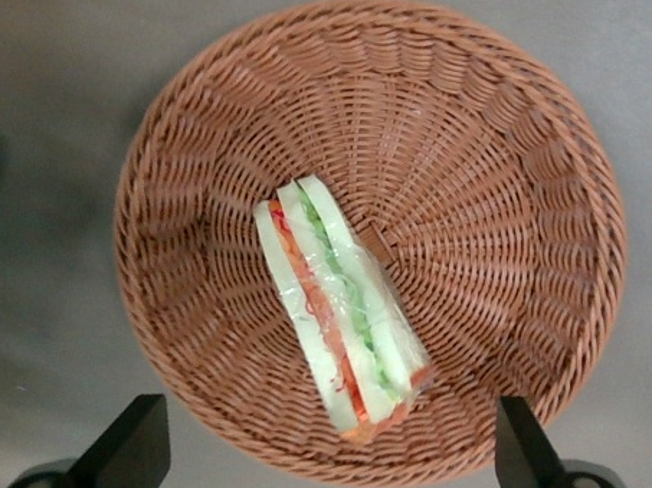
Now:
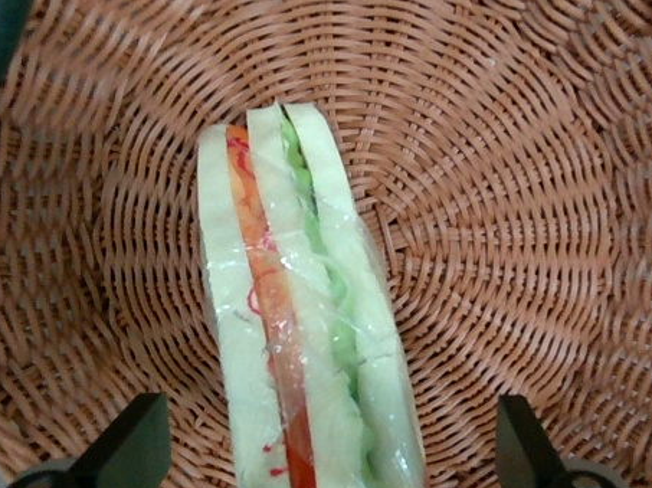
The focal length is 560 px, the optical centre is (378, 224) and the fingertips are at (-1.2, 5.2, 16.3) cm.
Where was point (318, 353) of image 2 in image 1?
[346, 328]
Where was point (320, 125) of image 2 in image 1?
[322, 191]
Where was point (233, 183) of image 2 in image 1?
[281, 241]
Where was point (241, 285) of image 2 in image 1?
[300, 301]
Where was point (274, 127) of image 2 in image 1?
[295, 198]
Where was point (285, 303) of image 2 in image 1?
[325, 305]
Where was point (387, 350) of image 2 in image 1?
[383, 317]
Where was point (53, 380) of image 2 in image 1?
[178, 317]
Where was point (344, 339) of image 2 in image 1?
[359, 316]
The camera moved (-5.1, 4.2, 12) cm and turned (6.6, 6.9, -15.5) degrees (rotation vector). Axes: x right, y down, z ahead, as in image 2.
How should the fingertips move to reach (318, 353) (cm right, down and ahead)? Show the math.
Same point in image 1: (346, 328)
Lens distortion: small
With the camera's turn undone = (346, 328) rotated by (-6.6, -6.9, 15.5) degrees = (239, 376)
Disparity in x = 239 - 318 = -79 px
Pixels from centre = 239 - 378 = -139 px
Depth = (focal length * move right - pixels from centre * move ahead) / disparity = (560 * (-5.1) - (-139) * 12) / (-79) = (-2856 - (-1668)) / (-79) = -1188 / (-79) = 15.0 cm
Right of the camera = (x - centre x) * depth / focal length = (318 - 378) * 15.0 / 560 = -1.6 cm
Down from the camera = (y - centre y) * depth / focal length = (353 - 224) * 15.0 / 560 = 3.5 cm
From the fingertips = (right, down, depth) - fingertips = (-1.6, 3.5, 15.0) - (-1.2, 5.2, 16.3) = (-0.4, -1.7, -1.3) cm
Between the fingers? no
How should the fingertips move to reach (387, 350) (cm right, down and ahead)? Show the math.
Same point in image 1: (383, 317)
Lens distortion: small
With the camera's turn undone = (383, 317) rotated by (-6.6, -6.9, 15.5) degrees = (280, 374)
Disparity in x = 280 - 387 = -107 px
Pixels from centre = 280 - 378 = -98 px
Depth = (focal length * move right - pixels from centre * move ahead) / disparity = (560 * (-5.1) - (-98) * 12) / (-107) = (-2856 - (-1176)) / (-107) = -1680 / (-107) = 15.7 cm
Right of the camera = (x - centre x) * depth / focal length = (387 - 378) * 15.7 / 560 = 0.3 cm
Down from the camera = (y - centre y) * depth / focal length = (350 - 224) * 15.7 / 560 = 3.5 cm
From the fingertips = (right, down, depth) - fingertips = (0.3, 3.5, 15.7) - (-1.2, 5.2, 16.3) = (1.5, -1.7, -0.6) cm
Between the fingers? maybe
